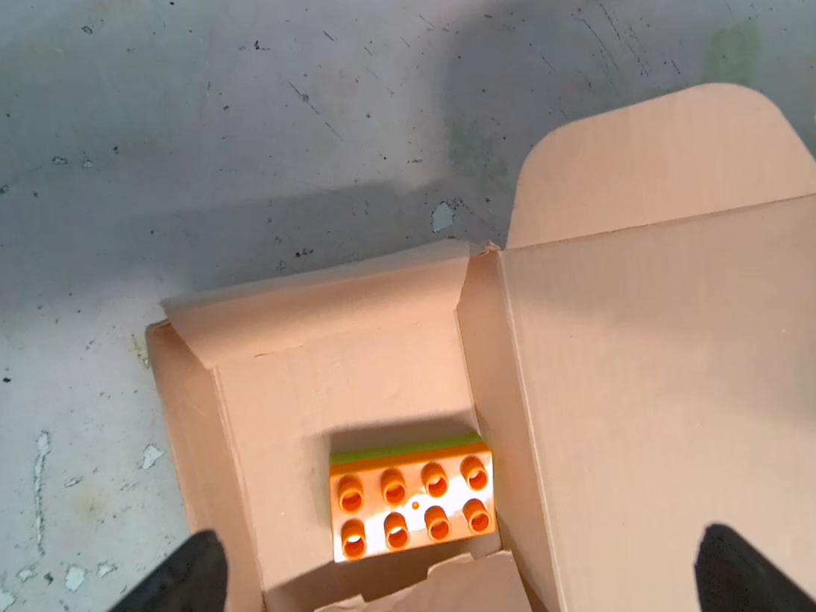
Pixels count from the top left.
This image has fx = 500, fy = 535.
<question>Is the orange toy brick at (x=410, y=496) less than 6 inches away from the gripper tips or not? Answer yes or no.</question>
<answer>yes</answer>
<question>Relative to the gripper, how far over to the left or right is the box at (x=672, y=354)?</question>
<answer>right 2.7 inches</answer>
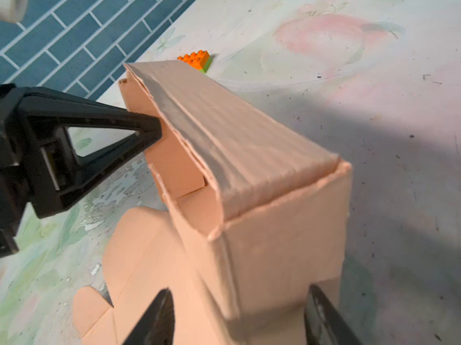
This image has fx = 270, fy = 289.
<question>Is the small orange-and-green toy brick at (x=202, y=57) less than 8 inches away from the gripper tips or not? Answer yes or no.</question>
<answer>no</answer>
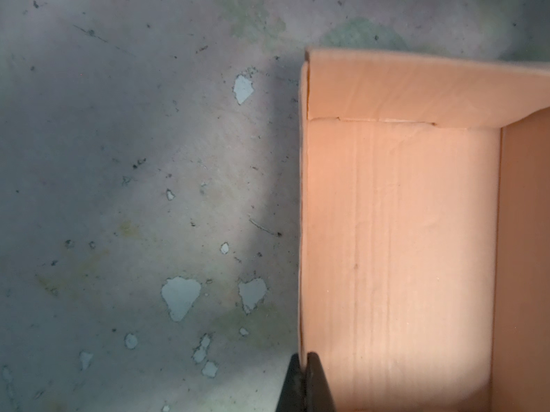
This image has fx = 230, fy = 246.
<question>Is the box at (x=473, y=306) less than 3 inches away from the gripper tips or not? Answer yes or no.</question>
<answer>no</answer>
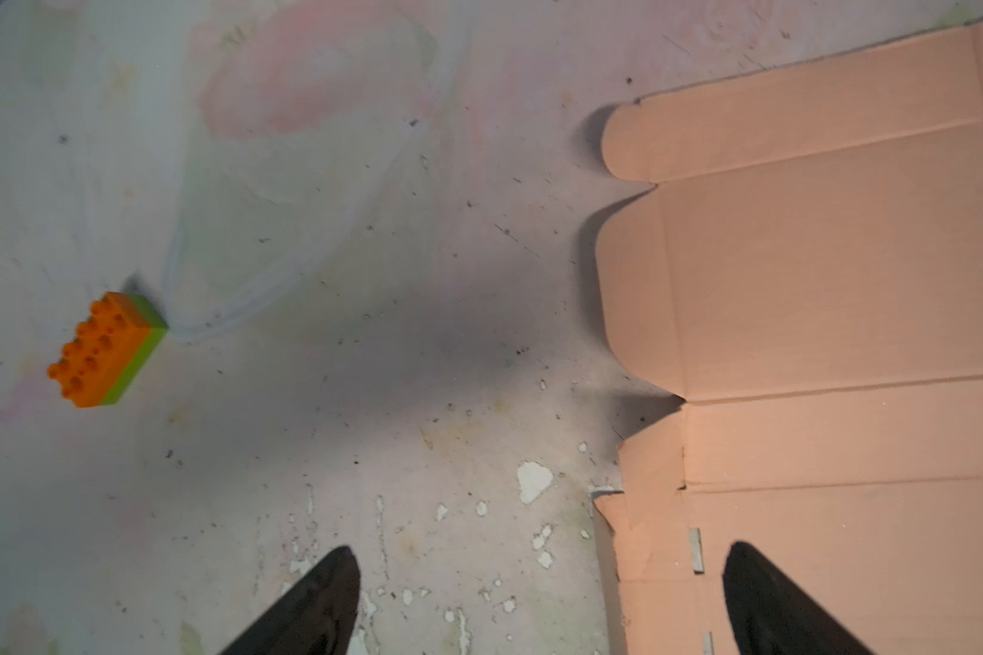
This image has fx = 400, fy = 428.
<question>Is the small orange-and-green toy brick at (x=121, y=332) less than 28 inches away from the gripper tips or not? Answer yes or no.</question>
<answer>yes</answer>
